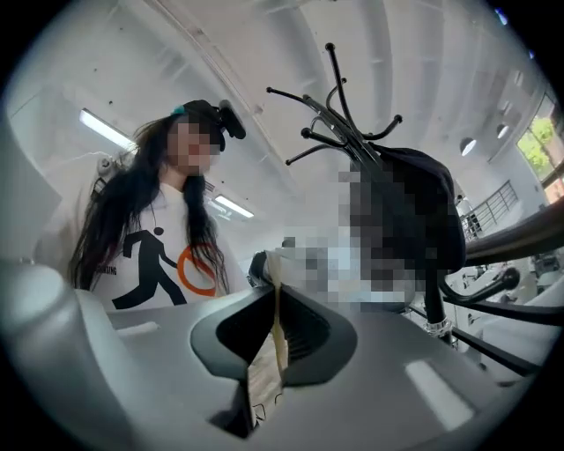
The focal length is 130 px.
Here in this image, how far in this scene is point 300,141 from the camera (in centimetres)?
253.1

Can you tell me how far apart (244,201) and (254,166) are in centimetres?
123.3

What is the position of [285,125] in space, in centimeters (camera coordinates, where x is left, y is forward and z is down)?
(-8.3, 217.5, -182.4)

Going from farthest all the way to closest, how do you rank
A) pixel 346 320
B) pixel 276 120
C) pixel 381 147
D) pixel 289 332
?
pixel 276 120, pixel 381 147, pixel 289 332, pixel 346 320

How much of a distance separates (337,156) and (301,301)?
142.97 inches

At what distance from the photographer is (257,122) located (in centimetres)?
191.8

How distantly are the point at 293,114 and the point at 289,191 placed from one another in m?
2.06

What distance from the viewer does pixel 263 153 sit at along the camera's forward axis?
261.1 cm

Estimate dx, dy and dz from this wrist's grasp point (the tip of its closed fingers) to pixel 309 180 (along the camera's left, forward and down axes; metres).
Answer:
(-0.779, 3.405, -1.218)

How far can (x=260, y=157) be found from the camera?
2.68 meters

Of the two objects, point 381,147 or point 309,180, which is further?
point 309,180

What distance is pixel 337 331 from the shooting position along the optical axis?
0.05 m

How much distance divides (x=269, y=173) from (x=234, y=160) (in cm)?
85.7

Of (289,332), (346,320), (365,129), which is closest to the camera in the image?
(346,320)

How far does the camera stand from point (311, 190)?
12.672 ft

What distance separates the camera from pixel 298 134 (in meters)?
2.38

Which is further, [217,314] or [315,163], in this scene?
[315,163]

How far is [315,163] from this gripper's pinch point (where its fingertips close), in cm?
341.5

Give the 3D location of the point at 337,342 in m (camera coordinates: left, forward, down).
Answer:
(-0.024, 0.043, 0.052)

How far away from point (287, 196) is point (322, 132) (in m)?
2.01

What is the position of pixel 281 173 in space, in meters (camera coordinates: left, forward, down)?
(0.000, 3.128, -1.185)

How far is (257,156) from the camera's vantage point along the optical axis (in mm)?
2648

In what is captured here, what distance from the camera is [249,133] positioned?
2145 mm

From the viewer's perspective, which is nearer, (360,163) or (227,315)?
(227,315)

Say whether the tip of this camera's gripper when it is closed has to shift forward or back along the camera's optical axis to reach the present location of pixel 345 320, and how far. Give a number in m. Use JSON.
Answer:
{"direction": "back", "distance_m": 0.049}

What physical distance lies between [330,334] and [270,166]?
320.2 cm

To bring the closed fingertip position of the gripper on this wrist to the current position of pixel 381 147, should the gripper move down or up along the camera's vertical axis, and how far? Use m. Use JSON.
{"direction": "up", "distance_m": 0.209}
